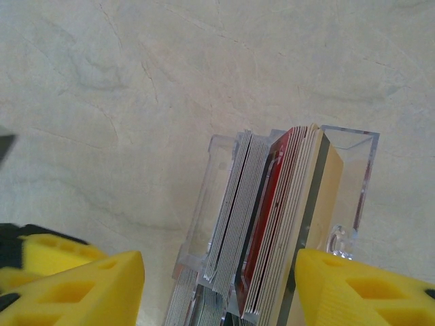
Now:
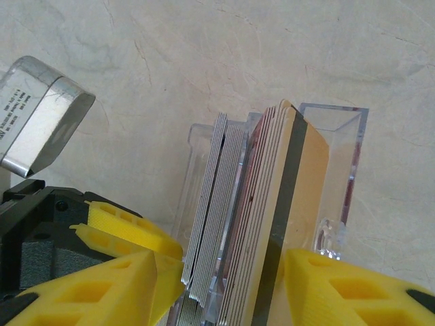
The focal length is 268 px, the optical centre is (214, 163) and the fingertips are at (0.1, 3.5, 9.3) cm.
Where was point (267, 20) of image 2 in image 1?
[262, 45]
